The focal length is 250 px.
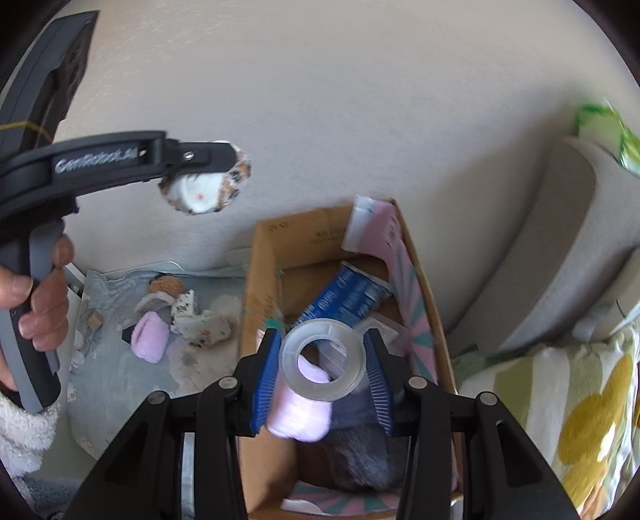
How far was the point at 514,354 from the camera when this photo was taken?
344mm

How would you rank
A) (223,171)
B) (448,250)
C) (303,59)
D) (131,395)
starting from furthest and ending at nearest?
(448,250) > (131,395) > (303,59) > (223,171)

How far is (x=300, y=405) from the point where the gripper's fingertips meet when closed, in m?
0.090

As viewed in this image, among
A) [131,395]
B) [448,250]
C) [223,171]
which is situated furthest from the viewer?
[448,250]

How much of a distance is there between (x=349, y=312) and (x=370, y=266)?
81 mm

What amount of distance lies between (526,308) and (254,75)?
45.8 cm

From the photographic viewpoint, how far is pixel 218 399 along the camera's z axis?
0.065 metres

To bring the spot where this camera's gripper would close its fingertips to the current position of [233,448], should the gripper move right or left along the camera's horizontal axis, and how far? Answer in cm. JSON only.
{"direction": "left", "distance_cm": 2.6}

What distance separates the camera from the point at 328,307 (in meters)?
0.279

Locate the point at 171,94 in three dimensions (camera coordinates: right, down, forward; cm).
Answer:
(-15.7, -18.2, 16.9)

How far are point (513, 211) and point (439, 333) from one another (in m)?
0.319

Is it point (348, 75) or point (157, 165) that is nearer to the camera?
point (157, 165)

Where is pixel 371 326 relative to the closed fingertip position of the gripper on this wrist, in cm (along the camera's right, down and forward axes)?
(5.0, 2.3, 11.7)

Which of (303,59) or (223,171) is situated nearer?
(223,171)

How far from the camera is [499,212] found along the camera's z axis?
1.054ft

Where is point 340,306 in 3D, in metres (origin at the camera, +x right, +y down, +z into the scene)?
(0.022, 0.042, 0.279)

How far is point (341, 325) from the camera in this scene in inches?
4.78

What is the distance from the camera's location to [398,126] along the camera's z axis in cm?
22.7

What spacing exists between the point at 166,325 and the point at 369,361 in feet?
1.094

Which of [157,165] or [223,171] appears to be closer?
[157,165]

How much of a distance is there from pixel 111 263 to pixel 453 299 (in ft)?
2.373

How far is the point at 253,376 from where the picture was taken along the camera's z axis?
81 mm

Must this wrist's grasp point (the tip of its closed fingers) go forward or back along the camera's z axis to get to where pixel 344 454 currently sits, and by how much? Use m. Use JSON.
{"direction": "forward", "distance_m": 0.030}

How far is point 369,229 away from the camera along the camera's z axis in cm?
29.8

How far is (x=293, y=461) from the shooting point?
0.580 feet

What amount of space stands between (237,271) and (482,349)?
0.478 metres

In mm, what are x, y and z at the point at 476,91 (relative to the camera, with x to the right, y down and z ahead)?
(181, -208, 184)
